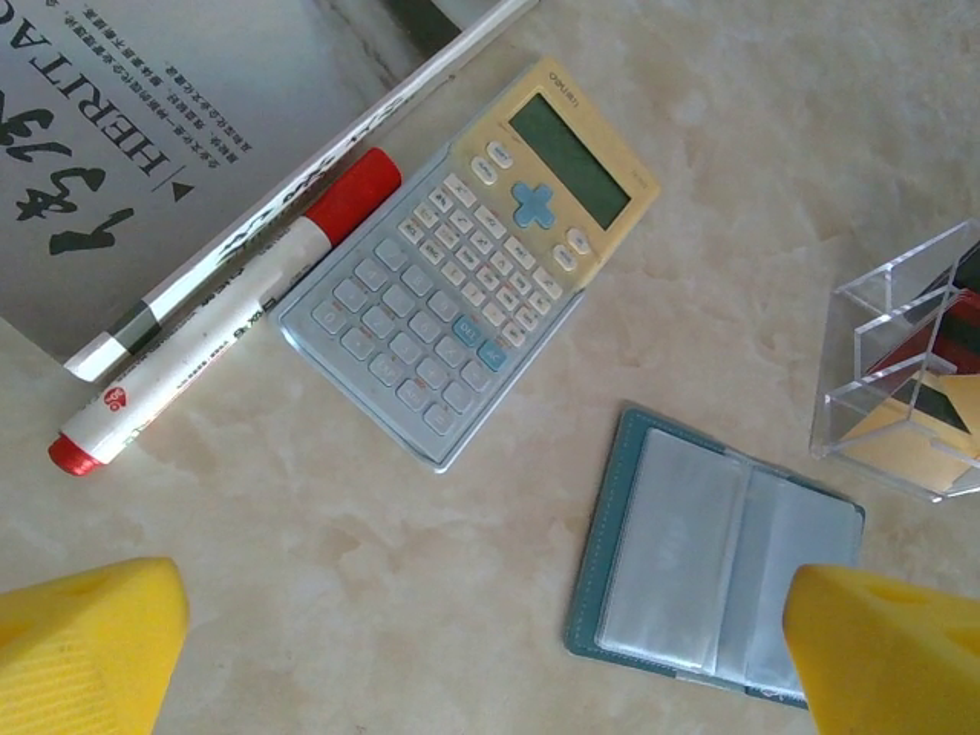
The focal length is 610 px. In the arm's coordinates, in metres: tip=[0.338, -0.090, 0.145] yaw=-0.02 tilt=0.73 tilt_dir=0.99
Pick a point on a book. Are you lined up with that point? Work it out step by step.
Book: at (140, 138)
Where the gripper would land if lowered vertically: (323, 517)
Error right in the picture ≈ -0.062 m
Error up in the picture ≈ 0.108 m
Picture right, in the arm's axes = (cos(yaw), sin(yaw)) = (cos(-0.02), sin(-0.02)) = (1.000, -0.020)
Picture up, in the arm's axes = (-sin(yaw), cos(yaw)) = (0.020, 1.000)
Move = error right × picture right + error up × picture up = -0.062 × (1.000, -0.020) + 0.108 × (0.020, 1.000) = (-0.060, 0.109) m
New position = tip + move = (0.338, -0.090) + (-0.060, 0.109) = (0.278, 0.019) m
Length of the move = √((-0.060)² + 0.109²) = 0.124 m
Lined up (within 0.02 m)? 0.124 ≥ 0.02, so no
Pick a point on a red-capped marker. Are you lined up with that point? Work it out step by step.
Red-capped marker: at (216, 314)
Where the gripper would land if lowered vertically: (323, 517)
Error right in the picture ≈ -0.039 m
Error up in the picture ≈ 0.065 m
Picture right, in the arm's axes = (cos(yaw), sin(yaw)) = (cos(-0.02), sin(-0.02)) = (1.000, -0.020)
Picture up, in the arm's axes = (-sin(yaw), cos(yaw)) = (0.020, 1.000)
Move = error right × picture right + error up × picture up = -0.039 × (1.000, -0.020) + 0.065 × (0.020, 1.000) = (-0.038, 0.066) m
New position = tip + move = (0.338, -0.090) + (-0.038, 0.066) = (0.300, -0.024) m
Length of the move = √((-0.038)² + 0.066²) = 0.076 m
Lined up (within 0.02 m)? 0.076 ≥ 0.02, so no
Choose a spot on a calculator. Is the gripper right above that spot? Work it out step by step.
Calculator: at (467, 261)
Where the gripper would land if lowered vertically: (323, 517)
Error right in the picture ≈ 0.045 m
Error up in the picture ≈ 0.094 m
Picture right, in the arm's axes = (cos(yaw), sin(yaw)) = (cos(-0.02), sin(-0.02)) = (1.000, -0.020)
Picture up, in the arm's axes = (-sin(yaw), cos(yaw)) = (0.020, 1.000)
Move = error right × picture right + error up × picture up = 0.045 × (1.000, -0.020) + 0.094 × (0.020, 1.000) = (0.047, 0.093) m
New position = tip + move = (0.338, -0.090) + (0.047, 0.093) = (0.385, 0.003) m
Length of the move = √(0.047² + 0.093²) = 0.104 m
Lined up (within 0.02 m)? 0.104 ≥ 0.02, so no
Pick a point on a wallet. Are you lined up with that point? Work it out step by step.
Wallet: at (720, 568)
Where the gripper would land if lowered vertically: (323, 517)
Error right in the picture ≈ 0.173 m
Error up in the picture ≈ -0.027 m
Picture right, in the arm's axes = (cos(yaw), sin(yaw)) = (cos(-0.02), sin(-0.02)) = (1.000, -0.020)
Picture up, in the arm's axes = (-sin(yaw), cos(yaw)) = (0.020, 1.000)
Move = error right × picture right + error up × picture up = 0.173 × (1.000, -0.020) + (-0.027) × (0.020, 1.000) = (0.172, -0.030) m
New position = tip + move = (0.338, -0.090) + (0.172, -0.030) = (0.510, -0.120) m
Length of the move = √(0.172² + (-0.030)²) = 0.175 m
Lined up (within 0.02 m)? 0.175 ≥ 0.02, so no
